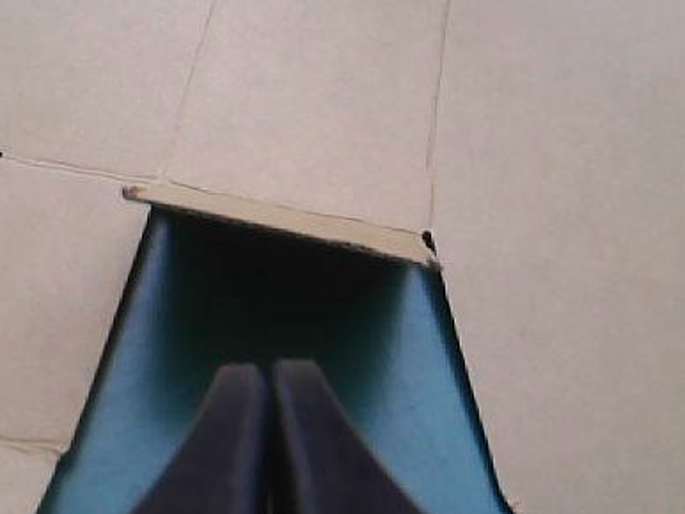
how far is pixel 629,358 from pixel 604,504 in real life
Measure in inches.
The real-world distance between pixel 604,504 and pixel 629,358 is approximately 2.1 inches.
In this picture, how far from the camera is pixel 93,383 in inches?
The camera is separated from pixel 93,383 by 11.0 inches.
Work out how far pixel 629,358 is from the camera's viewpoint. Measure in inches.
Pixel 629,358 sits 12.5 inches from the camera.
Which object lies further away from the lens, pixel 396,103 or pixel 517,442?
Of pixel 396,103 and pixel 517,442, the one with the larger depth is pixel 396,103.
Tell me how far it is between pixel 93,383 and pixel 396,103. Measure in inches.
As the crow flies, pixel 93,383 to pixel 396,103 is 6.9 inches.
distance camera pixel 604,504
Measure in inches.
The estimated depth of pixel 604,504 from the camera is 11.2 inches.
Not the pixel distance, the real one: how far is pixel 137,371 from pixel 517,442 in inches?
A string stretched from pixel 137,371 to pixel 517,442 would measure 4.9 inches.
